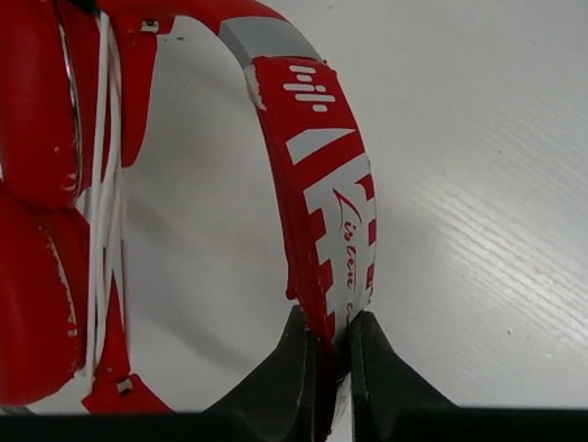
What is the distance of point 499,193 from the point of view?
29.4 cm

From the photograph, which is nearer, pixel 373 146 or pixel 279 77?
pixel 279 77

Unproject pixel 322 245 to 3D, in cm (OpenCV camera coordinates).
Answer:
(0.7, 0.6, 11.5)

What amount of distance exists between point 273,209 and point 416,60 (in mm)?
126

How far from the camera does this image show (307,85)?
125 mm

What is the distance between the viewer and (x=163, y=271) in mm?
344

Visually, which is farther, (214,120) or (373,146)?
(214,120)

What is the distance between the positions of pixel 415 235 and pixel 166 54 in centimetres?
19.9

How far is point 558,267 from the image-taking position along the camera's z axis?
0.285m

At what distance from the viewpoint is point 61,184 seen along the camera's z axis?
192 mm

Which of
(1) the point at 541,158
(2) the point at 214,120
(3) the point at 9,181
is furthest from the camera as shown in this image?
(2) the point at 214,120

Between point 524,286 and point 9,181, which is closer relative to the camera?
point 9,181

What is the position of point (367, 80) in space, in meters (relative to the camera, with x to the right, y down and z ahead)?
(0.045, -0.086, 0.315)

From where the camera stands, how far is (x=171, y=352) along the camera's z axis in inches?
13.44

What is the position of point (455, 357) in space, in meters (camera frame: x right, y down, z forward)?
(0.097, 0.082, 0.298)

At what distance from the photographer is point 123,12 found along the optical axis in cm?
17.0

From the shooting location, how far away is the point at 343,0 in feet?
1.047

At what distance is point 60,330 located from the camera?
19.5cm

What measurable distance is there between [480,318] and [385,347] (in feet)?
0.690

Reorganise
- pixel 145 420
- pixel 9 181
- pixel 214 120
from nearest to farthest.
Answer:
pixel 145 420, pixel 9 181, pixel 214 120

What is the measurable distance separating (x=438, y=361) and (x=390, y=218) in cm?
9.2

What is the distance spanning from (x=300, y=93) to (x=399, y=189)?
0.644 feet

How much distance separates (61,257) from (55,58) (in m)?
0.071
